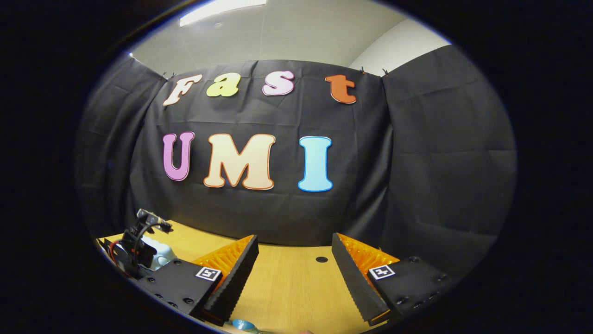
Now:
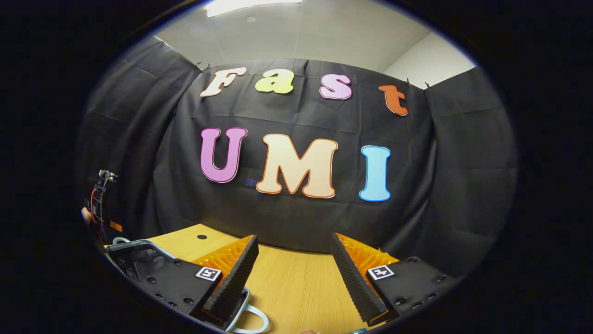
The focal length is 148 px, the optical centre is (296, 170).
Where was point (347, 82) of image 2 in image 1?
[291, 78]
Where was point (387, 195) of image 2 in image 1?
[329, 185]
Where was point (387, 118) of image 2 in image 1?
[333, 108]
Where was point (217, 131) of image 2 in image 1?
[174, 136]
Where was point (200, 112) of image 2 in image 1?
[162, 119]
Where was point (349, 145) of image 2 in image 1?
[287, 138]
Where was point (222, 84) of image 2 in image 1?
[181, 93]
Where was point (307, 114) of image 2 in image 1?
[248, 112]
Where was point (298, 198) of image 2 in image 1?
[240, 191]
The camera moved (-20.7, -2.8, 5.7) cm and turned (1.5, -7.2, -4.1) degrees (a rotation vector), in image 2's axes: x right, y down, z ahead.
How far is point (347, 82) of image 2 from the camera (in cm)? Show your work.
In image 1: (291, 78)
Lens distortion: too large to triangulate
Estimated depth ≈ 73.8 cm
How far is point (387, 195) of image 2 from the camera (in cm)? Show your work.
In image 1: (329, 185)
Lens distortion: too large to triangulate
Estimated depth ≈ 64.8 cm
